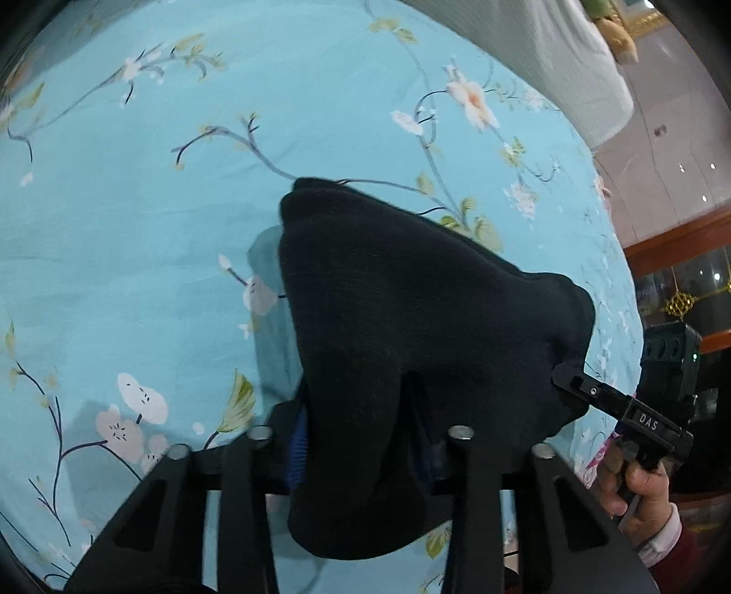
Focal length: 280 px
depth reading for pixel <269, 348> - 5.3 inches
depth diff pixel <522, 161> - pixel <320, 428> - 8.6 inches
range pixel <522, 161> to pixel <213, 292> - 16.1 inches
depth at pixel <194, 126> - 5.0 inches
camera depth of pixel <213, 292> - 4.9 inches
depth to pixel <481, 88> - 12.0 inches
